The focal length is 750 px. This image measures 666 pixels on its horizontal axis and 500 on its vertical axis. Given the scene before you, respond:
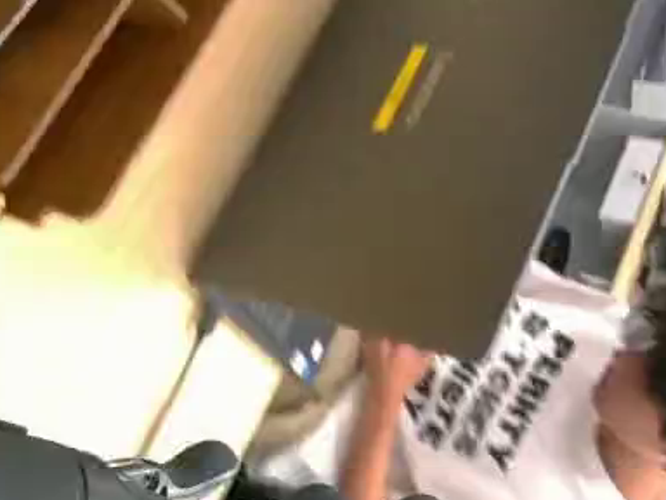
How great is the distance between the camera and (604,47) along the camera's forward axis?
0.470 metres

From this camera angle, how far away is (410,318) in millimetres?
436

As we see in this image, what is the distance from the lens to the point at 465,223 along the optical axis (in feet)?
1.488

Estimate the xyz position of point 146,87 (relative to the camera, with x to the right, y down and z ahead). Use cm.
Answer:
(-7.7, -6.7, 31.5)

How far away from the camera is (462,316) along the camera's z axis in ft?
1.376

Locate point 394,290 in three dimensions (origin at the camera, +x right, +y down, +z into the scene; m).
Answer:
(0.037, 0.025, 0.453)

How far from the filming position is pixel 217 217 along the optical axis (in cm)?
57.0

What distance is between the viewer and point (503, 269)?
42.2 centimetres

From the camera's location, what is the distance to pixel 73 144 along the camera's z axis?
30.9 cm

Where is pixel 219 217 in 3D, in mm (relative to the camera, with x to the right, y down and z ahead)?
(-86, -23, 570)

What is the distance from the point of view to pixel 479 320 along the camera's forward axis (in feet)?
1.356

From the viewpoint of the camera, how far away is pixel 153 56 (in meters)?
0.323
